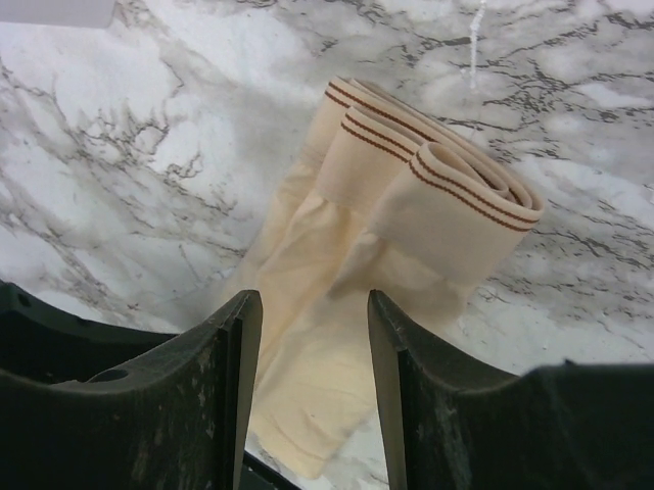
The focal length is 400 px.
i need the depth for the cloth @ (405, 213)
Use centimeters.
14.6 cm
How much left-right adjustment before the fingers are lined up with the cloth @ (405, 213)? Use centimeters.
Right by 3.3 cm
